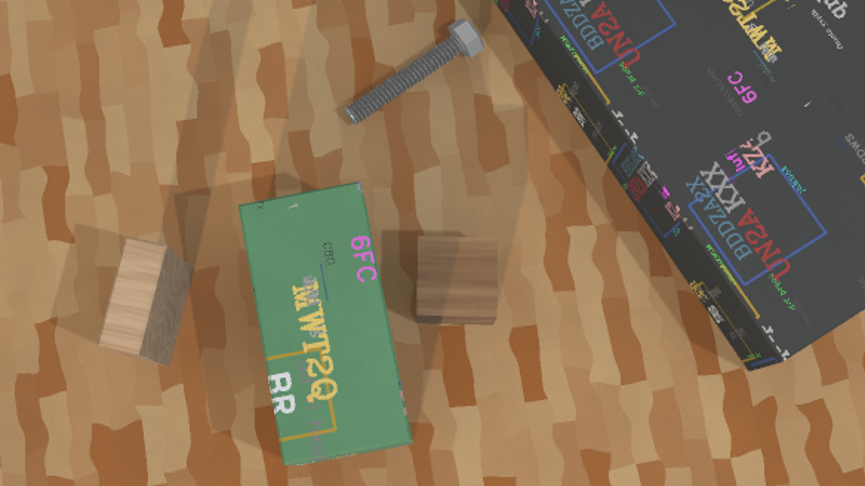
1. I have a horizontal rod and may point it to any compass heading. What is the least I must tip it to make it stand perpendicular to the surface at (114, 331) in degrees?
about 90°
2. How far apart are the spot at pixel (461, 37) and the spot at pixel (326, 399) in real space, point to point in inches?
about 5.7 inches
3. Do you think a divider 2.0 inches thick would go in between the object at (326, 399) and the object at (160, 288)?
no
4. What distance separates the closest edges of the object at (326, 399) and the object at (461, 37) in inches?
about 1.2 inches
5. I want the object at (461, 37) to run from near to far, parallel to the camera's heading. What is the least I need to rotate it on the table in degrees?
about 51°
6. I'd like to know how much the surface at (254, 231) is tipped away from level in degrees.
about 1°
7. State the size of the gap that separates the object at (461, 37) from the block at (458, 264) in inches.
about 1.9 inches
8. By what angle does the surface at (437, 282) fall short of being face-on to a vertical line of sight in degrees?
about 0°
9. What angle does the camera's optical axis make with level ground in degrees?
about 81°
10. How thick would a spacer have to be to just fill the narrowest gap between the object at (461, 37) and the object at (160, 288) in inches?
about 3.0 inches
